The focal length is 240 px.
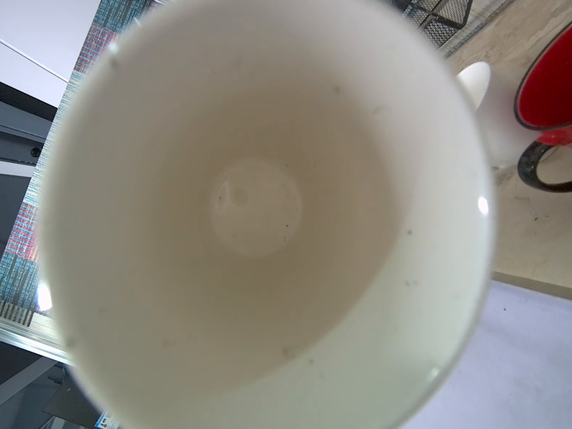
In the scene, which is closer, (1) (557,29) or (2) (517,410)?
(2) (517,410)

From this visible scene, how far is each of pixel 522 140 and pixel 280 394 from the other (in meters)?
0.302

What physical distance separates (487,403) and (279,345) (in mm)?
261

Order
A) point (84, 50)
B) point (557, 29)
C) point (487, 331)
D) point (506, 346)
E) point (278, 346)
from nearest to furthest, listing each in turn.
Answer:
1. point (278, 346)
2. point (506, 346)
3. point (487, 331)
4. point (557, 29)
5. point (84, 50)

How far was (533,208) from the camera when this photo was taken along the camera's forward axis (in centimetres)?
24.3

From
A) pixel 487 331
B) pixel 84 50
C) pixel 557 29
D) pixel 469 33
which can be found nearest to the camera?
pixel 487 331

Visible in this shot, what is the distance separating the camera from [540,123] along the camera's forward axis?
7.36 inches

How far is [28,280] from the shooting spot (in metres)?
0.710

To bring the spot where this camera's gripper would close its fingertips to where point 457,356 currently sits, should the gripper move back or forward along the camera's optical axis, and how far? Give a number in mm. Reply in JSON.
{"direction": "back", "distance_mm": 39}

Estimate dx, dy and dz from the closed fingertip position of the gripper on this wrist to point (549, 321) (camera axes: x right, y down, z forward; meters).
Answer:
(0.217, 0.033, 0.103)

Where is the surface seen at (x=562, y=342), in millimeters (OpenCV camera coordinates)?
(213, 92, 187)

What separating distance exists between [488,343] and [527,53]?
34.6 centimetres

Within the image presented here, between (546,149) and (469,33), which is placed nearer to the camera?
(546,149)

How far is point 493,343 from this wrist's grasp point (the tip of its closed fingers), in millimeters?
254

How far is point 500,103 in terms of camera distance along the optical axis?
216 mm

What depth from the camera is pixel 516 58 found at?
32.9 cm

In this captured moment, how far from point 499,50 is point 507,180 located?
229 mm

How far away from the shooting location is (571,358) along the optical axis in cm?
17.9

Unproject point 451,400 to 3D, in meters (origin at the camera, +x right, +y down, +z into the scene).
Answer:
(0.174, 0.183, 0.255)

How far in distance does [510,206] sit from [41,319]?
3.658ft

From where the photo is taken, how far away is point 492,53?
1.252ft

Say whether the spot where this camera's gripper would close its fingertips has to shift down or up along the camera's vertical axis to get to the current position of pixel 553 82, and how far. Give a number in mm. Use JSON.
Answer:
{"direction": "up", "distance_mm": 149}

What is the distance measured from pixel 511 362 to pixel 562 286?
75 mm

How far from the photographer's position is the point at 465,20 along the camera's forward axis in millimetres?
341

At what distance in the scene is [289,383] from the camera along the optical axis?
0.226 feet

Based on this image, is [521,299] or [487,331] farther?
[487,331]

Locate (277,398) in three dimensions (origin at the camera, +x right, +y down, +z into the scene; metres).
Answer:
(-0.002, 0.045, 0.064)
